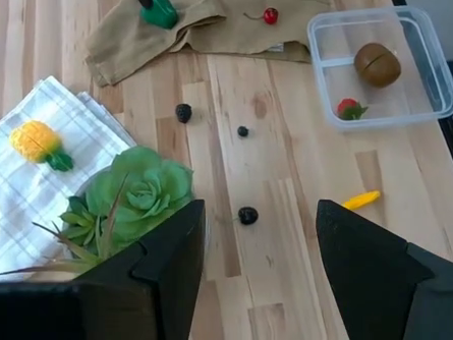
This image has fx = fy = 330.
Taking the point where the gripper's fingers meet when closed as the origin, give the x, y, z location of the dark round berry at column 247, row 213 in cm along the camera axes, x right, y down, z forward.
0.4, 4.9, 31.4
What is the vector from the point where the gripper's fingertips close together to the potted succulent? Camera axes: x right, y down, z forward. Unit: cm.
-10.0, 1.1, 18.6
